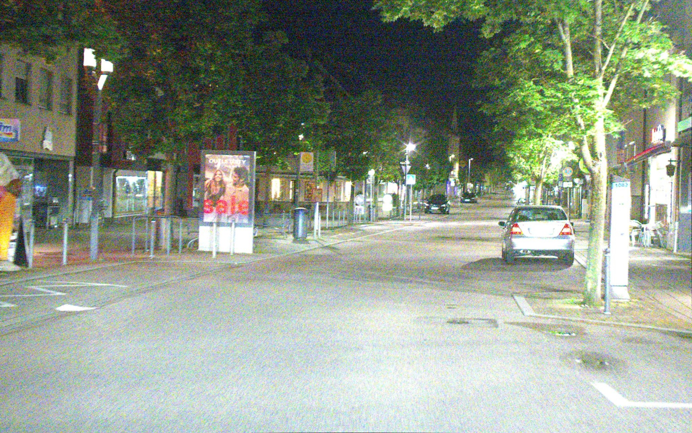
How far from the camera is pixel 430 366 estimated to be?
11.5m

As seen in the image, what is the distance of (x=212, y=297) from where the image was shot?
18.6 meters

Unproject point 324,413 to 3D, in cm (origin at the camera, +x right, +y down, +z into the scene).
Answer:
(-13, 143, 883)

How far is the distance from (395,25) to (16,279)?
7.76m

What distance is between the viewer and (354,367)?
1117cm

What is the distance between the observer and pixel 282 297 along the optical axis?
18732 mm

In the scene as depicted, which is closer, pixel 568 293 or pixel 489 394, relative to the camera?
pixel 489 394

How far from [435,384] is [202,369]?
2048mm

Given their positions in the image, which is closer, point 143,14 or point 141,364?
point 141,364

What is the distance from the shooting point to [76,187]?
46.3 meters

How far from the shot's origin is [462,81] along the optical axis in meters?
42.1

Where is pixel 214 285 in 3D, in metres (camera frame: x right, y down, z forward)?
(-2.21, 1.24, 21.08)

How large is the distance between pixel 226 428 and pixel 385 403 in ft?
5.19

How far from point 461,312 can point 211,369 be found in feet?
22.0

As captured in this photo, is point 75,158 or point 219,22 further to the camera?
point 75,158

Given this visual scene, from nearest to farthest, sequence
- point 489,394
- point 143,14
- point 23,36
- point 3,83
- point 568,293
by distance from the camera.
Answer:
1. point 489,394
2. point 23,36
3. point 568,293
4. point 143,14
5. point 3,83

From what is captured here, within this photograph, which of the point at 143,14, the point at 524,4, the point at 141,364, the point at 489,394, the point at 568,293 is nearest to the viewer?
the point at 489,394

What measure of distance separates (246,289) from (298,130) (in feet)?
77.6

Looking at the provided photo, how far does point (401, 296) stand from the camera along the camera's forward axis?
63.7 ft

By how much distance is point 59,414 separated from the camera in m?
8.56

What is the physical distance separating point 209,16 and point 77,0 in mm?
11757

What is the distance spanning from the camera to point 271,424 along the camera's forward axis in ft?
27.5

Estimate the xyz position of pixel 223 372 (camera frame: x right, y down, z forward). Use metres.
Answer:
(-1.03, 1.37, 10.63)
